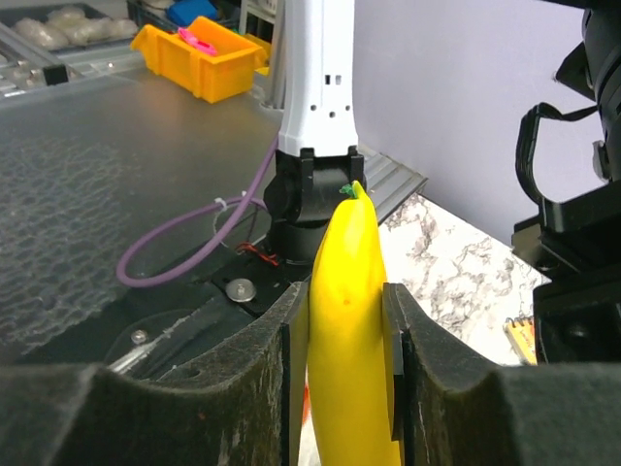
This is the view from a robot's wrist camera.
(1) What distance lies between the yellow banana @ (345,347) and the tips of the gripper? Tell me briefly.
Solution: The yellow banana @ (345,347) is located 2.7 centimetres from the end effector's fingertips.
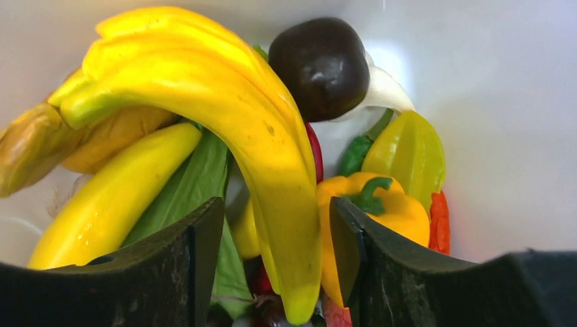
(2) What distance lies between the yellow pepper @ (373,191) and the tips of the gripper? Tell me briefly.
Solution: The yellow pepper @ (373,191) is located 6.3 centimetres from the end effector's fingertips.
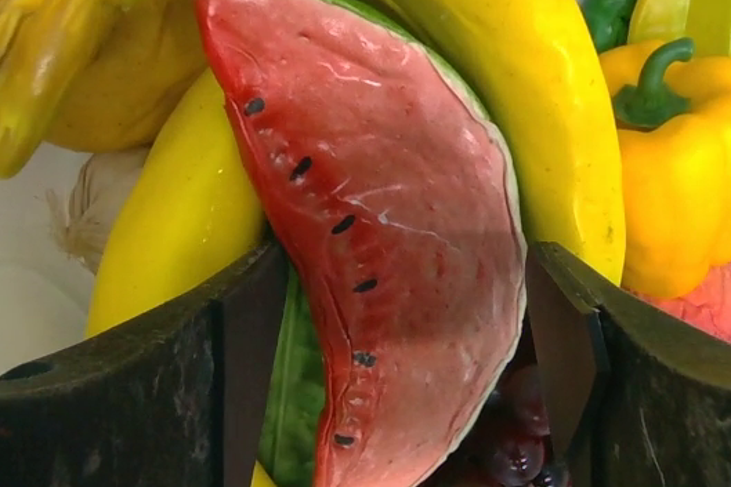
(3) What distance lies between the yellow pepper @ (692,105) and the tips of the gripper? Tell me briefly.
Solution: The yellow pepper @ (692,105) is located 9.9 centimetres from the end effector's fingertips.
